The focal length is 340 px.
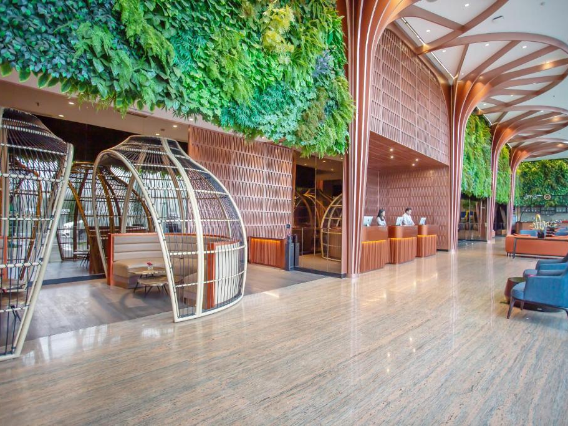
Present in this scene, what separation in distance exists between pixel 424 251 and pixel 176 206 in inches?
346

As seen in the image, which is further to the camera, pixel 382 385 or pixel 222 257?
pixel 222 257

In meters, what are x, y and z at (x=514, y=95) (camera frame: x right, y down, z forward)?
(10.53, -5.39, 15.27)

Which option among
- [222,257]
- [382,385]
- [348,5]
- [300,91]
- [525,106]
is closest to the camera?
[382,385]

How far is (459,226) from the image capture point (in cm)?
1825

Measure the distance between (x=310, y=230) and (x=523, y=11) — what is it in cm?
893

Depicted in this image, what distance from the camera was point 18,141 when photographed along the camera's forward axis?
13.8 feet

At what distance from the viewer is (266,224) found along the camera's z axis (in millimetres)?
10671

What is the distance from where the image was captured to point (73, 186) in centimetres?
917

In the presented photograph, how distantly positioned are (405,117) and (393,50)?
2.03 m

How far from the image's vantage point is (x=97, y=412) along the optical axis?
257cm

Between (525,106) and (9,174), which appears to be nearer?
(9,174)

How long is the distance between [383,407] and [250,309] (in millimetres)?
3078

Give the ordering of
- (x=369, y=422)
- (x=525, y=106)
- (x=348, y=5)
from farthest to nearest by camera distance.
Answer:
(x=525, y=106) → (x=348, y=5) → (x=369, y=422)

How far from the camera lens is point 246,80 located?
5.39 m

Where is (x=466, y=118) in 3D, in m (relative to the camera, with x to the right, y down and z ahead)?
(7.92, -4.11, 14.51)

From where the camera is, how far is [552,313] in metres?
5.21

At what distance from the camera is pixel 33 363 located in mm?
3414

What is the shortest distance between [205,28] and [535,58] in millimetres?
12581

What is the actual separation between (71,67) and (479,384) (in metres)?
5.15

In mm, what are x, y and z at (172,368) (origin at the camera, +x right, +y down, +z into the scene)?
(-1074, 1503, 3292)

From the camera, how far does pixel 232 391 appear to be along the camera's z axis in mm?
2868
